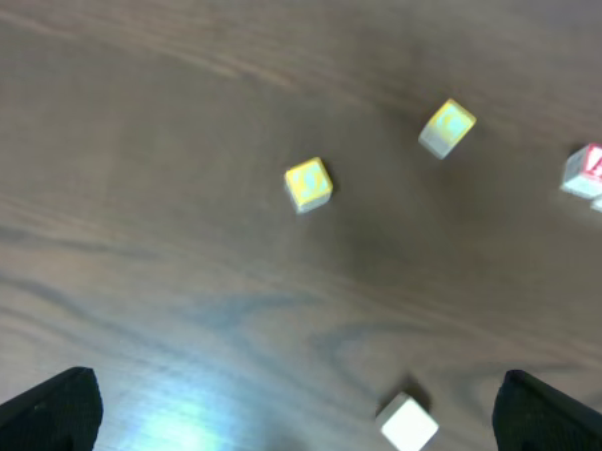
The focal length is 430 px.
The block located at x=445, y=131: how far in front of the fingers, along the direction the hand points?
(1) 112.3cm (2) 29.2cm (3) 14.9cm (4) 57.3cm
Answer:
(2)
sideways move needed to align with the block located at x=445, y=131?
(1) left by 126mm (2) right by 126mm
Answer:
(2)
